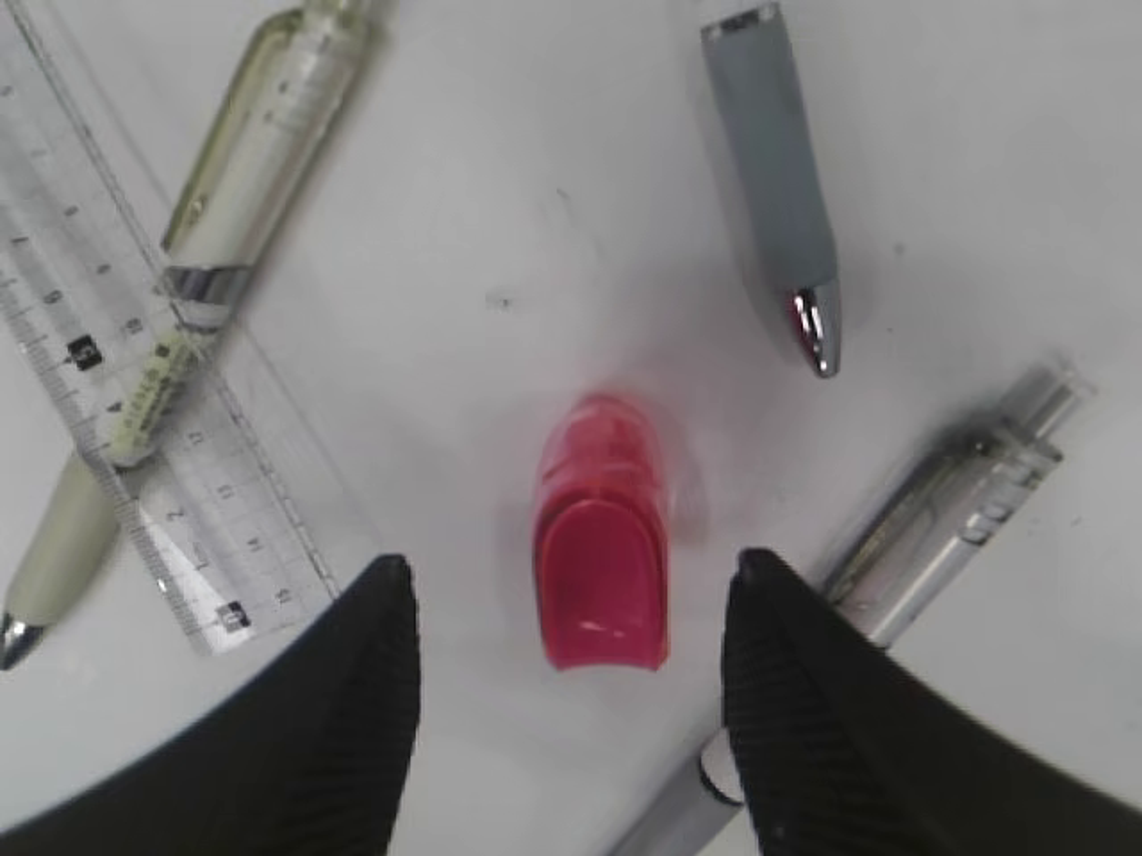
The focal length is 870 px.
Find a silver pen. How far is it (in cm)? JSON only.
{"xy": [946, 502], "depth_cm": 14.4}
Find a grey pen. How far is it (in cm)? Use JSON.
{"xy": [777, 161], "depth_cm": 12.8}
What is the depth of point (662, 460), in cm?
15.3
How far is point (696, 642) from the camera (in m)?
0.16
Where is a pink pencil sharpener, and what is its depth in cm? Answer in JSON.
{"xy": [605, 537], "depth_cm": 12.0}
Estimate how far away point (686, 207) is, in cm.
13.9
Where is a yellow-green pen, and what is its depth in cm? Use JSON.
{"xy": [252, 161], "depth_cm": 13.4}
